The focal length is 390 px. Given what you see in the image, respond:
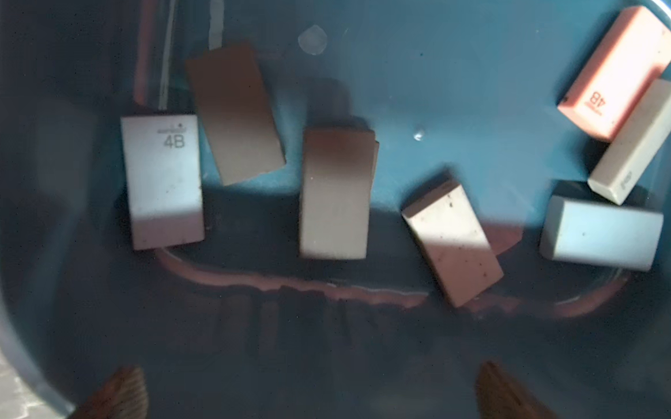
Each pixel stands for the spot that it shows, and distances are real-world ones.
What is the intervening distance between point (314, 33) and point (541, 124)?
0.10 meters

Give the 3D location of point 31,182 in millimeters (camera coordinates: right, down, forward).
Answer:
(-73, -6, 88)

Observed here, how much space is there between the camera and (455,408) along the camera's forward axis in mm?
133

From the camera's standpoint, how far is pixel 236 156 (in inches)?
5.36

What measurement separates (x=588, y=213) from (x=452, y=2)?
0.10 metres

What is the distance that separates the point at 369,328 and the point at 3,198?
124mm

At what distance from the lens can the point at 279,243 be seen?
6.24 inches

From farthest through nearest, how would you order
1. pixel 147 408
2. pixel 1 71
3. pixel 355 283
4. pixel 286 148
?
pixel 355 283 > pixel 286 148 > pixel 147 408 > pixel 1 71

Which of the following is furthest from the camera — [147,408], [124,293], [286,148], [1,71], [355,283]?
[355,283]

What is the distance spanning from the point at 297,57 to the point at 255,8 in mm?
22

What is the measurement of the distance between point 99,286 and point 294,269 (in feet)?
0.23

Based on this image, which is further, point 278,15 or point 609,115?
point 609,115

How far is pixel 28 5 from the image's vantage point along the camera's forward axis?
7.5cm

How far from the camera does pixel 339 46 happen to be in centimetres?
14.0

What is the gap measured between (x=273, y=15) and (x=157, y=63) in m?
0.04

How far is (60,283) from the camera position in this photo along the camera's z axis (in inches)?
4.03

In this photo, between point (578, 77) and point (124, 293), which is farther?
point (578, 77)

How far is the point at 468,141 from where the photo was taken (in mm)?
161

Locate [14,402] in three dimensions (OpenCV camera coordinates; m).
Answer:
(-0.134, 0.075, 0.162)

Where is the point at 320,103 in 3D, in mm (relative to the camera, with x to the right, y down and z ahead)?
(-6, -39, 146)

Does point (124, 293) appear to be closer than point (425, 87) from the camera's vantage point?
Yes

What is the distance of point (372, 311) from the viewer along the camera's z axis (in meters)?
0.17

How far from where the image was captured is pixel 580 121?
0.16 metres
